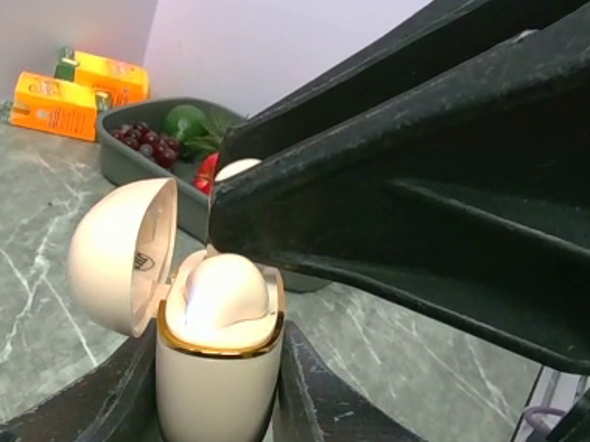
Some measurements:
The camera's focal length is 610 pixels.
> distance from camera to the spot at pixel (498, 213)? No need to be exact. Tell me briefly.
Approximately 11 cm.
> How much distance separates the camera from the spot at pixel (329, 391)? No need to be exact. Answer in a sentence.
It's roughly 10 cm from the lens.
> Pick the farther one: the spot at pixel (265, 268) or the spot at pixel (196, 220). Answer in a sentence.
That's the spot at pixel (196, 220).
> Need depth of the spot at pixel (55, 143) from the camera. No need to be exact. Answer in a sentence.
The spot at pixel (55, 143) sits about 75 cm away.
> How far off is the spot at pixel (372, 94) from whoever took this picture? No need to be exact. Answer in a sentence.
The camera is 13 cm from the spot at pixel (372, 94).
